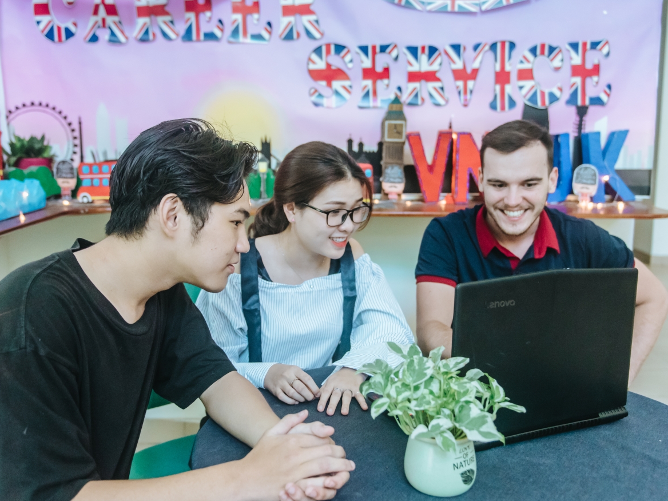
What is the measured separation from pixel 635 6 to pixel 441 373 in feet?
11.0

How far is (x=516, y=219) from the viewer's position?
210 cm

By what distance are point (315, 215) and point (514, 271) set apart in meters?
0.68

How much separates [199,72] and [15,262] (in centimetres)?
148

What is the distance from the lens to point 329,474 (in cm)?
109

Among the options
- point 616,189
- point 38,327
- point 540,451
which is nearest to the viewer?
point 38,327

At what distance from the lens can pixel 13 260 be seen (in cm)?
364

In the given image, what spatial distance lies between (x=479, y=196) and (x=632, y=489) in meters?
2.76

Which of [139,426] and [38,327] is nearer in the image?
[38,327]

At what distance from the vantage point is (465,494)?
109cm

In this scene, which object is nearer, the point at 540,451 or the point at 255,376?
the point at 540,451

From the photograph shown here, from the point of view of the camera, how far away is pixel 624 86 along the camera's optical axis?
3.76 m

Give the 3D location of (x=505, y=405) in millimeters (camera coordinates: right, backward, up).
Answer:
(282, -1099, -254)

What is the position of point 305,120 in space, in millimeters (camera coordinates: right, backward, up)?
(-167, -3823, 741)

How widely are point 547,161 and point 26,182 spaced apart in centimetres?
243

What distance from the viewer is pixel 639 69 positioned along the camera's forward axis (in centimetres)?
376

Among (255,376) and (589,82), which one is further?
(589,82)

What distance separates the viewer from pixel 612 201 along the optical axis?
3.78m

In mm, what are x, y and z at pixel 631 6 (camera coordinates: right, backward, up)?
(1614, -3694, 1325)

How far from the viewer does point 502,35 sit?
3733mm

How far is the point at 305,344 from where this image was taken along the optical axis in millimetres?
1974

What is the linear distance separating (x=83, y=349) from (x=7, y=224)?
199 centimetres

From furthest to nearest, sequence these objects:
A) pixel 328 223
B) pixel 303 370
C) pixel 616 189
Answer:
pixel 616 189 > pixel 328 223 > pixel 303 370
